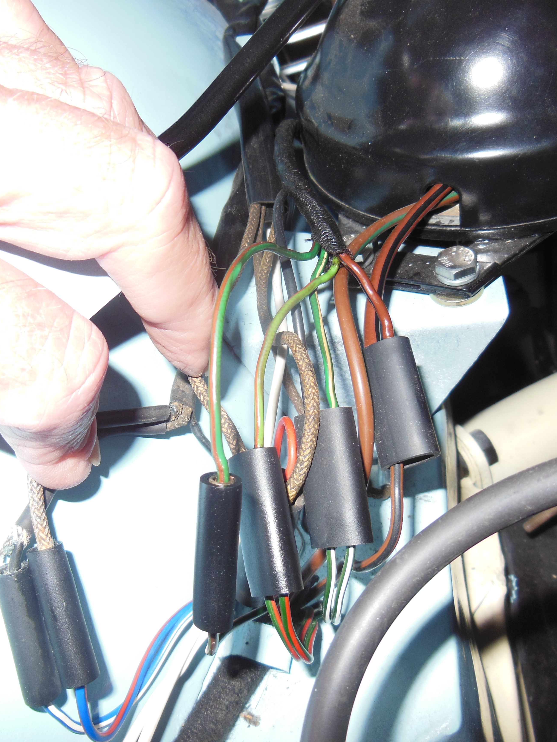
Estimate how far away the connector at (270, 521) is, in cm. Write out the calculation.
Edge pixels: (253, 448), (277, 595)
True size ≈ 3.5 cm
Size in pixels = √((277 − 253)² + (595 − 448)²) = 149 px
Focal length ≈ 710 px
Distance from the camera = focal length × true size / size in pixels = 710 × 3.5 / 149 = 16.7 cm
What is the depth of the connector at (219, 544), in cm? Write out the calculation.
Edge pixels: (214, 472), (204, 631)
True size ≈ 3.6 cm
Size in pixels = √((214 − 204)² + (631 − 472)²) = 159 px
Distance from the camera = focal length × true size / size in pixels = 710 × 3.6 / 159 = 16.1 cm
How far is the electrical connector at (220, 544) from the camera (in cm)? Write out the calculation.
Edge pixels: (216, 474), (205, 631)
True size ≈ 3.5 cm
Size in pixels = √((216 − 205)² + (631 − 474)²) = 157 px
Distance from the camera = focal length × true size / size in pixels = 710 × 3.5 / 157 = 15.8 cm
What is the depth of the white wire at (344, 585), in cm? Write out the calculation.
Edge pixels: (352, 546), (333, 625)
True size ≈ 1.9 cm
Size in pixels = √((352 − 333)² + (625 − 546)²) = 81 px
Distance from the camera = focal length × true size / size in pixels = 710 × 1.9 / 81 = 16.7 cm
